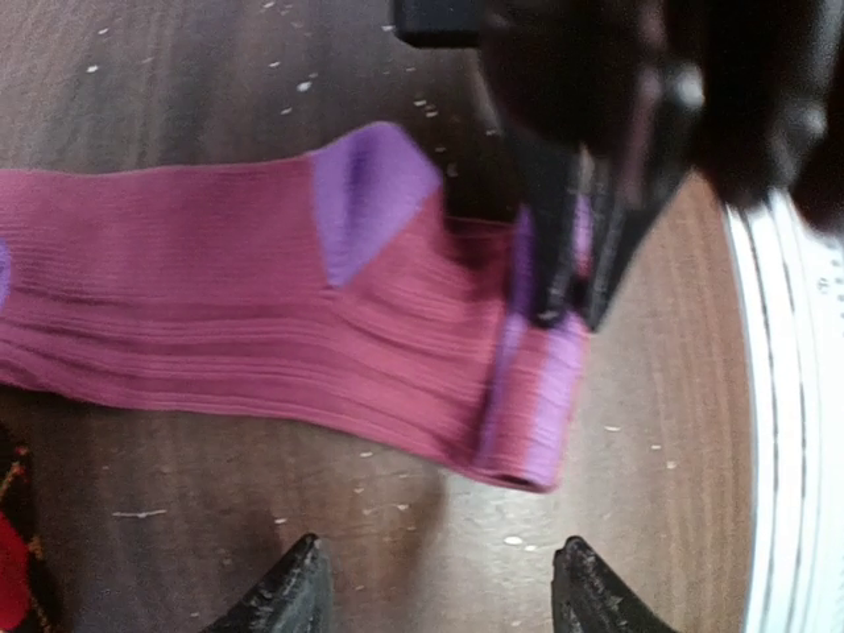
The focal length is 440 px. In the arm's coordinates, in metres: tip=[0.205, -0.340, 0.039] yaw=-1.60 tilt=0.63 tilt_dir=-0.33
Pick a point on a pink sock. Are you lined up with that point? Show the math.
Pink sock: at (306, 286)
Going straight down, the gripper lands at: (415, 524)
Offset right in the picture ≈ -0.033 m
Offset up in the picture ≈ 0.070 m
Picture right, in the arm's axes = (cos(yaw), sin(yaw)) = (cos(-1.60), sin(-1.60)) = (-0.029, -1.000)
Picture up, in the arm's axes = (-sin(yaw), cos(yaw)) = (1.000, -0.029)
Move = offset right × picture right + offset up × picture up = -0.033 × (-0.029, -1.000) + 0.070 × (1.000, -0.029) = (0.071, 0.031) m
New position = tip + move = (0.205, -0.340) + (0.071, 0.031) = (0.276, -0.309) m
Length of the move = √(0.071² + 0.031²) = 0.077 m
Lined up (within 0.02 m)? 0.077 ≥ 0.02, so no
